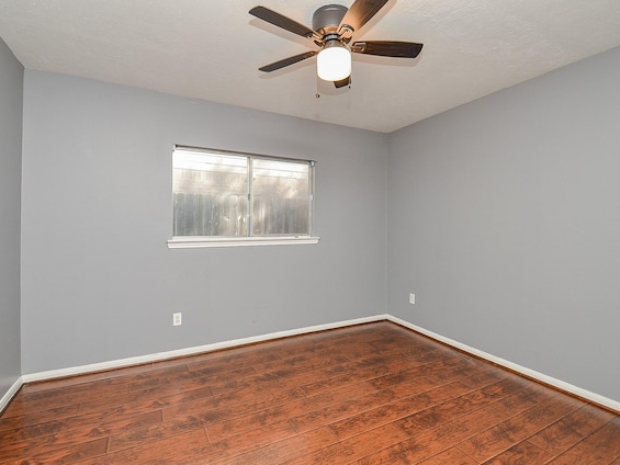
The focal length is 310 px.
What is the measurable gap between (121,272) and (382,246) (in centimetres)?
293

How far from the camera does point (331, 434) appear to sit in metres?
1.85

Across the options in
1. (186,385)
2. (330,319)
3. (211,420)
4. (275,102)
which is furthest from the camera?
(330,319)

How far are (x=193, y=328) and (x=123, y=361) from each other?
2.01 feet

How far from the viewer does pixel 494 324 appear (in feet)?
9.26

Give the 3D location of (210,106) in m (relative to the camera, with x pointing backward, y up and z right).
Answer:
(-3.05, 1.23, -0.98)

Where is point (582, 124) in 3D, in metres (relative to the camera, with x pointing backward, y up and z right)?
(-2.25, 0.80, 2.01)

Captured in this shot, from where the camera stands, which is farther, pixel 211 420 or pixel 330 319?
pixel 330 319

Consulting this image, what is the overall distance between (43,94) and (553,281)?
4282 mm

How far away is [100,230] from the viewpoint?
2655 mm

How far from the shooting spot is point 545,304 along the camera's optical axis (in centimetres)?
246

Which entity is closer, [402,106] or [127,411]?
[127,411]

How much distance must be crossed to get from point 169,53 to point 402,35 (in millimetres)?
1610

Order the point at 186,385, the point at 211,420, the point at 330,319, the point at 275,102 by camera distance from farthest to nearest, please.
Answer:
the point at 330,319 → the point at 275,102 → the point at 186,385 → the point at 211,420

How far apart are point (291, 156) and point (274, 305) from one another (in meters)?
1.66

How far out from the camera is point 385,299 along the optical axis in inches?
161

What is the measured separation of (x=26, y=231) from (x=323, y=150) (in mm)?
2814

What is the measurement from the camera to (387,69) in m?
2.41

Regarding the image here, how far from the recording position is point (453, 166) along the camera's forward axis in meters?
3.21

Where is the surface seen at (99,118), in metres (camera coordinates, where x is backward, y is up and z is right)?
(-2.64, 0.96, -1.78)

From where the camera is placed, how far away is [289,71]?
2.45 metres

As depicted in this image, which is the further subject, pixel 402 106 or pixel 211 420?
pixel 402 106

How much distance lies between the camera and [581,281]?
226 centimetres
